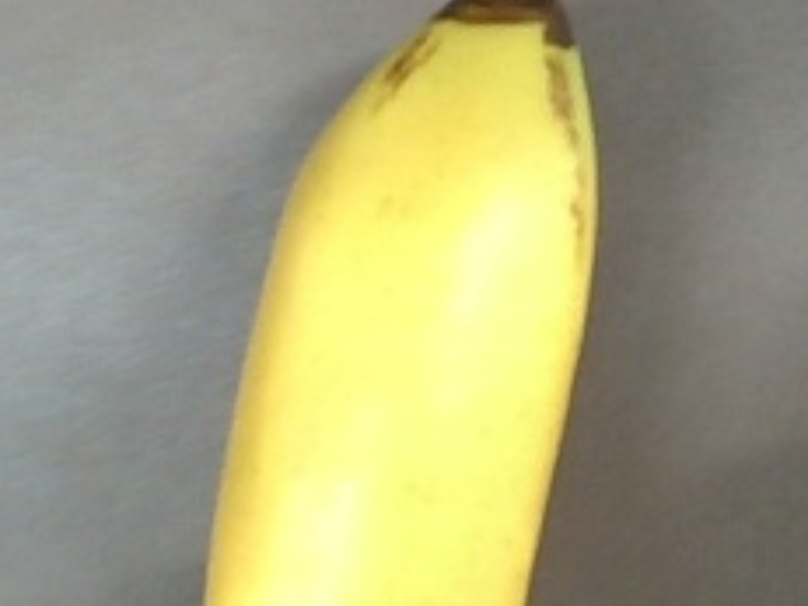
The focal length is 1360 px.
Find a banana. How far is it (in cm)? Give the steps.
Position in the image: (404, 394)
Edges: (211, 543), (526, 586)
Apparent span = sqrt((526 - 211)^2 + (586 - 543)^2) = 318 px
Actual span ≈ 3.4 cm
Distance = focal length * actual span / apparent span = 1360 * 3.4 / 318 = 14.5 cm
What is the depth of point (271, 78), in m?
0.187
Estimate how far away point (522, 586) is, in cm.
14.8
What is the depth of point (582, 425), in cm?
19.1
